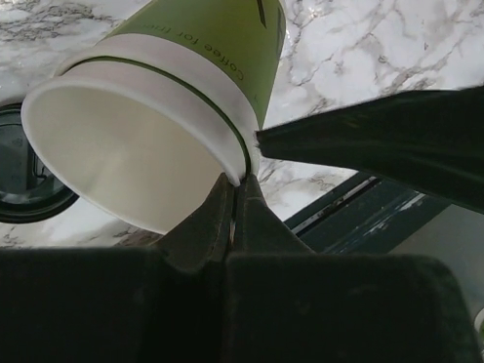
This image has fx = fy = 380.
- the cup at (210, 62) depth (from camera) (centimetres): 13
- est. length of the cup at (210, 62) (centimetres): 13
